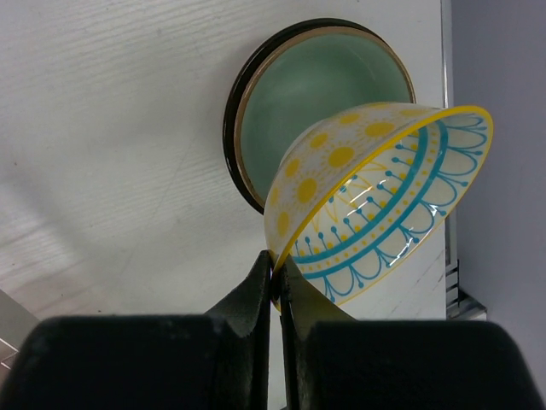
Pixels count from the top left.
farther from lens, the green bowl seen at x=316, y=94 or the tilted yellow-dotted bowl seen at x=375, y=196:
the green bowl
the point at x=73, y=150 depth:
8.9 in
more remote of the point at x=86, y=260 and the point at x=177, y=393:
the point at x=86, y=260
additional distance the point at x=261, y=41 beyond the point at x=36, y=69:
1.5 in
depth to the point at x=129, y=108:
8.9 in
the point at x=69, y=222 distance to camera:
9.6 in
